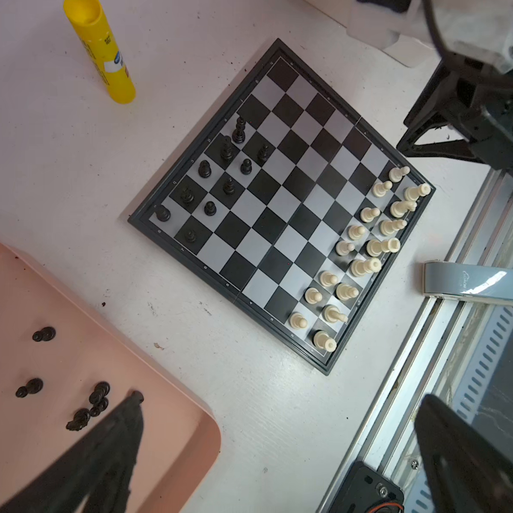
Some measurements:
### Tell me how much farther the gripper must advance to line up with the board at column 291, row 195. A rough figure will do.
About 0.24 m

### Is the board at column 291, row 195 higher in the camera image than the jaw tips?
Yes

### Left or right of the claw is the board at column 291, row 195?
Right

